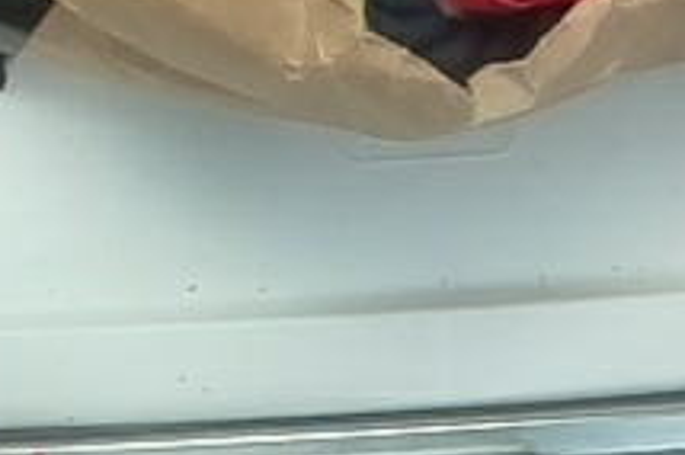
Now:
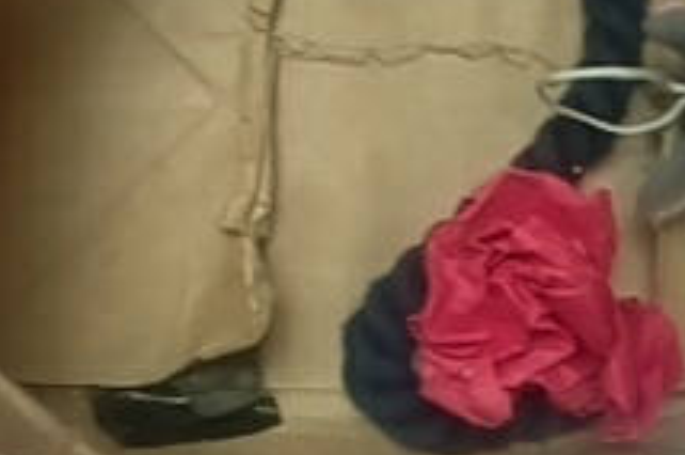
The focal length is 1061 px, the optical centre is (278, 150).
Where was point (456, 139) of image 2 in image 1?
out of view
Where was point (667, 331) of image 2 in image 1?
out of view
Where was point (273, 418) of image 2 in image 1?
hidden
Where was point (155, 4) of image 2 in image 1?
out of view
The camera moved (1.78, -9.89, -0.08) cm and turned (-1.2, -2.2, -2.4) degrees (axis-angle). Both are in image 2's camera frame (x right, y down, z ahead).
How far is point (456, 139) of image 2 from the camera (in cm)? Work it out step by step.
In image 1: out of view, so can't triangulate
Depth ≈ 28.6 cm
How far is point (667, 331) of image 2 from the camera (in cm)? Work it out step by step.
In image 1: out of view, so can't triangulate
Depth ≈ 24.1 cm
